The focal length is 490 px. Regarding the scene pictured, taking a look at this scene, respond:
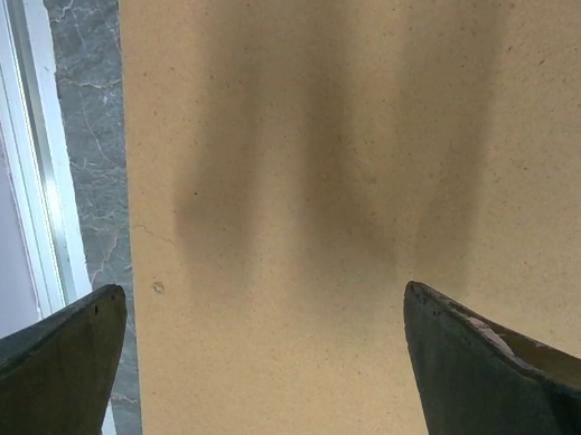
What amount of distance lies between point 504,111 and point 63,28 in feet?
0.48

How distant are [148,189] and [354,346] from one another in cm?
9.6

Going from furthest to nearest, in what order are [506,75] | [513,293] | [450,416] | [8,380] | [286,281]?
[286,281] > [513,293] > [506,75] > [450,416] > [8,380]

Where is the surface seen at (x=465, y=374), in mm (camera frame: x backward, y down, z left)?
(-103, 33, -37)

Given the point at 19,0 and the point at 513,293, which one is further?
the point at 19,0

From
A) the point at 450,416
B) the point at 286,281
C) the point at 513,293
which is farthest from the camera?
the point at 286,281

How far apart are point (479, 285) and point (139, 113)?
0.13 metres

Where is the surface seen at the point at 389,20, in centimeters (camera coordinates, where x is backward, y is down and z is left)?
(-13.7, -5.5, -2.7)

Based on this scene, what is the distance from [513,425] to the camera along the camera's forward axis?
83mm

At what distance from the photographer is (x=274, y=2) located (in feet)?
0.47

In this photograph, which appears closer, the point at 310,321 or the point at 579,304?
the point at 579,304

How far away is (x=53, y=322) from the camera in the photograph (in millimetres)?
105

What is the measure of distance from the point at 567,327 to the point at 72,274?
211mm

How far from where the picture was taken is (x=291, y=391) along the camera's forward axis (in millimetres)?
193

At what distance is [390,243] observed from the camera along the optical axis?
160 millimetres

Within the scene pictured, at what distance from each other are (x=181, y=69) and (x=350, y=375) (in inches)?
4.93

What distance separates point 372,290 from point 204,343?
0.08m

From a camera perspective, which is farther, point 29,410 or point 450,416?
point 450,416

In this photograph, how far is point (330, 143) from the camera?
0.505ft

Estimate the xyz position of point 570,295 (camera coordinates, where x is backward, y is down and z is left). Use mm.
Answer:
(-149, 24, -85)

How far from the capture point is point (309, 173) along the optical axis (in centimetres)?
15.9

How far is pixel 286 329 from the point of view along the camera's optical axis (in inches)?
7.24

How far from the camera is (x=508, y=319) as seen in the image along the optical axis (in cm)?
15.7
